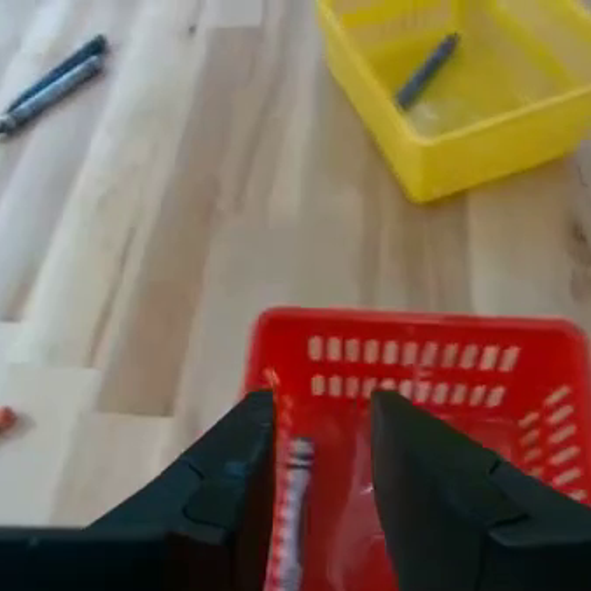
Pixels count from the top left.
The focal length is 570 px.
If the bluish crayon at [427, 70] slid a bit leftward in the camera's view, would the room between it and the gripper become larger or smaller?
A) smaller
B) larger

A

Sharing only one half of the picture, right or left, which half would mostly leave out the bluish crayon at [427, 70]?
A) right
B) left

B

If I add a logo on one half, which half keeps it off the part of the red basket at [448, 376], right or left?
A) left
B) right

A

